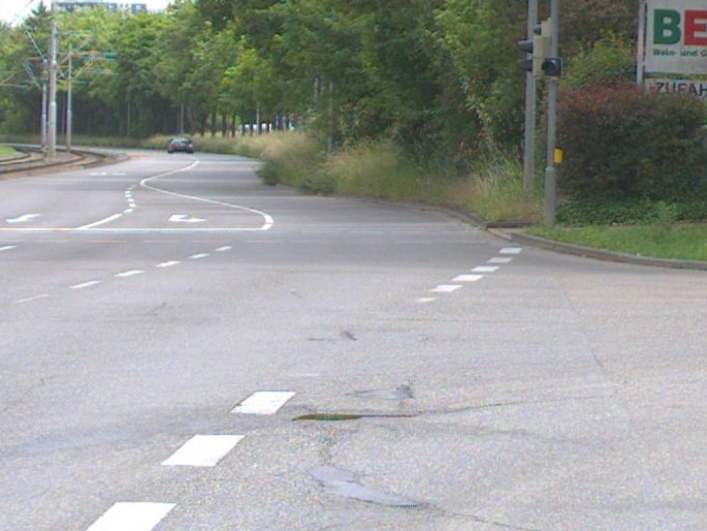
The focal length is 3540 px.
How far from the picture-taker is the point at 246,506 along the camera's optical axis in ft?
46.8

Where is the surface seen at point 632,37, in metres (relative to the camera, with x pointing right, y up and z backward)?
(4.42, 3.59, -56.01)

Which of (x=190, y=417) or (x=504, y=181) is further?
(x=504, y=181)

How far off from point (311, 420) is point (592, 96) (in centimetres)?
3644

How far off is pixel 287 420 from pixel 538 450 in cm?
192

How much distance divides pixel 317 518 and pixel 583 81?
37536mm

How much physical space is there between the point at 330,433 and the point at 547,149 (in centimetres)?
4476

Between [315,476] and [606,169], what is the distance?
37953 mm

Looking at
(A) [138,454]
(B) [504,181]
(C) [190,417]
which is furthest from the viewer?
(B) [504,181]

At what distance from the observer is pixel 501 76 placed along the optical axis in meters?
62.6

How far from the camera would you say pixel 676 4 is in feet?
180

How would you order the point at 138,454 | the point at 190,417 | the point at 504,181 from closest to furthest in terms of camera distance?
the point at 138,454 < the point at 190,417 < the point at 504,181

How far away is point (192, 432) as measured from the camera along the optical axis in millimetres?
17790

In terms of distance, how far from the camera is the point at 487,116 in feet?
230

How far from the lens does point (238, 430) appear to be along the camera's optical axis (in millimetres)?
17858

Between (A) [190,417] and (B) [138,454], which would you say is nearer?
(B) [138,454]

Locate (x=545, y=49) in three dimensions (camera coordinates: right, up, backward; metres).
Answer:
(3.21, 3.59, -58.97)

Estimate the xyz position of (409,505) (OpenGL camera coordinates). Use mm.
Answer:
(227, -976, -14482)

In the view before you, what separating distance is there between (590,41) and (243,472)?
143 ft

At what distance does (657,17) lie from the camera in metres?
59.1

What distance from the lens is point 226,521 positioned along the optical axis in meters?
13.8

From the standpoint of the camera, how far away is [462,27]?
214 ft
